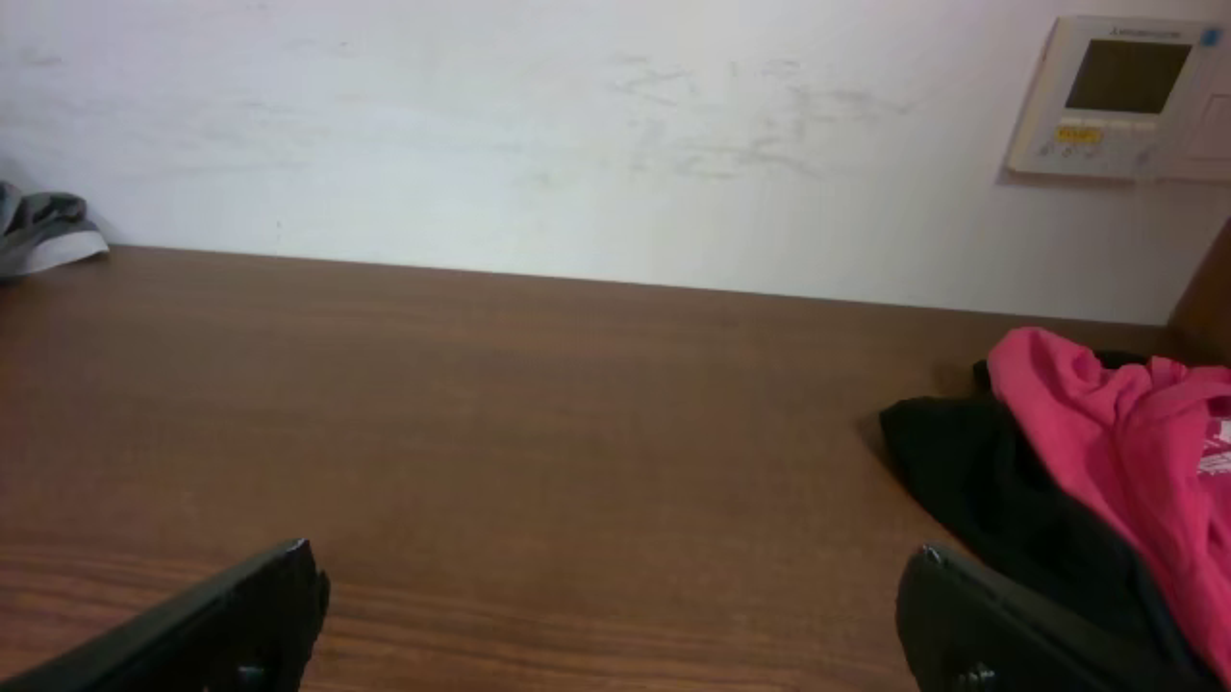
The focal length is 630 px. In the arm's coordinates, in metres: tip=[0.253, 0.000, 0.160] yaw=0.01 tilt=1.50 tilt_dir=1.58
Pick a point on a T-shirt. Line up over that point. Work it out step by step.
T-shirt: at (1128, 433)
Spot straight below the gripper: below the picture
Gap right in the picture ≈ 0.308 m
Gap up in the picture ≈ 0.228 m
Picture right, in the arm's axes = (cos(yaw), sin(yaw)) = (cos(0.01), sin(0.01)) = (1.000, 0.010)
Picture up, in the arm's axes = (-sin(yaw), cos(yaw)) = (-0.010, 1.000)
Move = gap right × picture right + gap up × picture up = 0.308 × (1.000, 0.010) + 0.228 × (-0.010, 1.000) = (0.306, 0.231) m
Target = tip + move = (0.253, 0.000) + (0.306, 0.231) = (0.559, 0.231) m
Distance to move = √(0.306² + 0.231²) = 0.383 m
Lined up to begin with (within 0.02 m)? 0.383 ≥ 0.02, so no
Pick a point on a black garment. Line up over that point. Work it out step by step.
Black garment: at (1001, 479)
Spot straight below the gripper: below the picture
Gap right in the picture ≈ 0.228 m
Gap up in the picture ≈ 0.206 m
Picture right, in the arm's axes = (cos(yaw), sin(yaw)) = (cos(0.01), sin(0.01)) = (1.000, 0.010)
Picture up, in the arm's axes = (-sin(yaw), cos(yaw)) = (-0.010, 1.000)
Move = gap right × picture right + gap up × picture up = 0.228 × (1.000, 0.010) + 0.206 × (-0.010, 1.000) = (0.226, 0.208) m
Target = tip + move = (0.253, 0.000) + (0.226, 0.208) = (0.479, 0.208) m
Distance to move = √(0.226² + 0.208²) = 0.307 m
Lined up to begin with (within 0.02 m)? 0.307 ≥ 0.02, so no
